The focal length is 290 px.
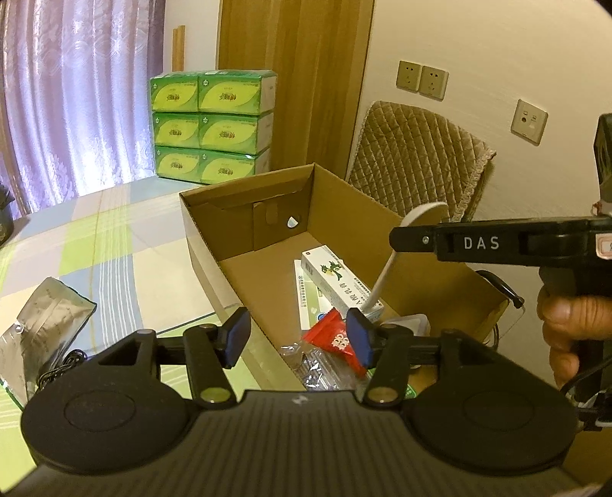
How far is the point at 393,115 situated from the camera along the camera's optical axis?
744 mm

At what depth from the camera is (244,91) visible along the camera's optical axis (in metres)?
0.473

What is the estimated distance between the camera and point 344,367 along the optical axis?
24.4cm

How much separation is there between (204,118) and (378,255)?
0.429 metres

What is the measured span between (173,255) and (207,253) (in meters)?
0.207

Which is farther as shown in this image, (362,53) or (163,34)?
(163,34)

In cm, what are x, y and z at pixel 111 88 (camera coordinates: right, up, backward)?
(-90.3, 74.8, -99.4)

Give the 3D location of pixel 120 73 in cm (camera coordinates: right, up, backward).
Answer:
(-85.5, 81.4, -97.6)

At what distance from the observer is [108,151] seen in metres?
1.171

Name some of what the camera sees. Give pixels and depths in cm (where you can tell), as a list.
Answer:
- silver foil pouch (46, 325)
- white medicine carton (337, 279): 34.3 cm
- red sachet (335, 340): 25.0 cm

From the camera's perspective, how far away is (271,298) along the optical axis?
1.251 ft

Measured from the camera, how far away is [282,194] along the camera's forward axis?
418 mm

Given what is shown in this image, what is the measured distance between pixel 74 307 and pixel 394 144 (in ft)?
2.754

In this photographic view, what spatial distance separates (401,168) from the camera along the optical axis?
768mm

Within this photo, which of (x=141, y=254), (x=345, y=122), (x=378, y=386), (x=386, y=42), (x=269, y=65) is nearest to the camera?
(x=378, y=386)

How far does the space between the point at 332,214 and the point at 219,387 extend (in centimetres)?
38.4

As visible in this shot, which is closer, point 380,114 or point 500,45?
point 500,45

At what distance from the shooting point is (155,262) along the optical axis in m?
0.408
